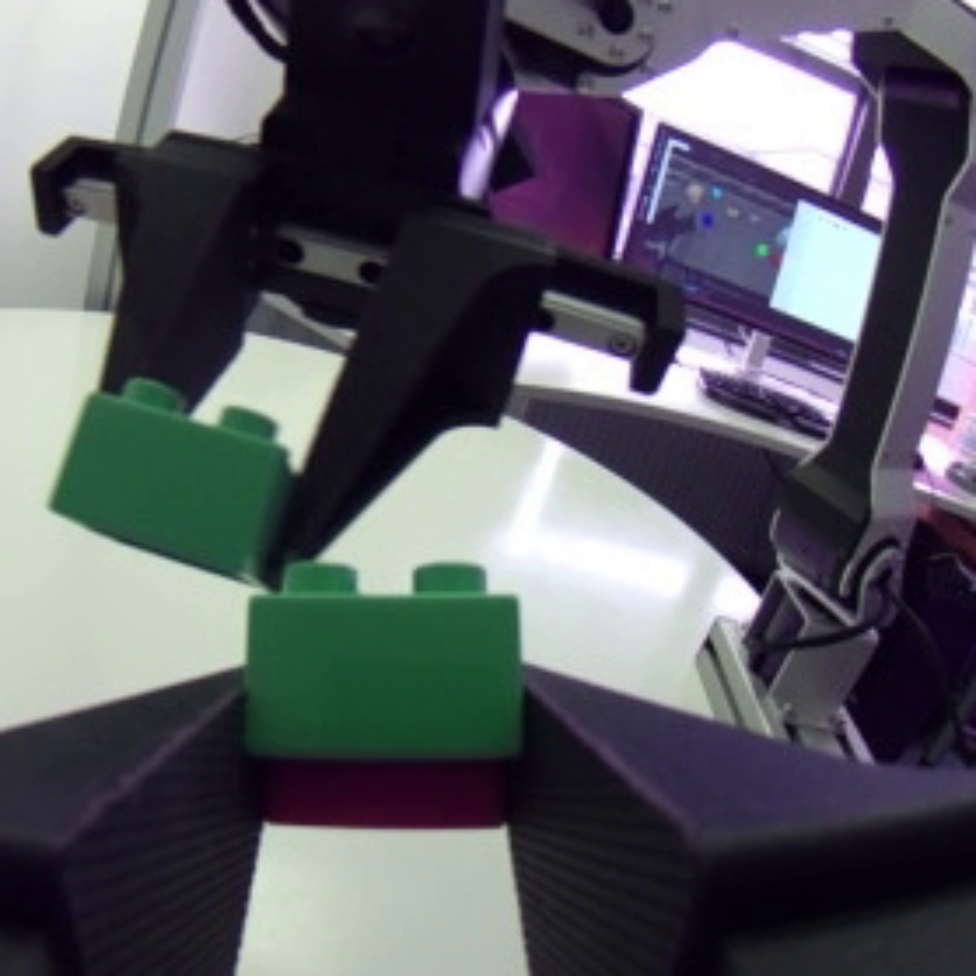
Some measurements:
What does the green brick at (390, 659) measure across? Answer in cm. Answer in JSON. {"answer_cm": 2.0}
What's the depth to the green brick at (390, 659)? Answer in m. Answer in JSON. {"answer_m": 0.091}
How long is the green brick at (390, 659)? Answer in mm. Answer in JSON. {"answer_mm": 32}
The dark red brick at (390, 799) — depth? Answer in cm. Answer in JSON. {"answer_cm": 9.4}
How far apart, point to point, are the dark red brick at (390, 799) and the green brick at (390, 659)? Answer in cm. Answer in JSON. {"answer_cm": 1.9}
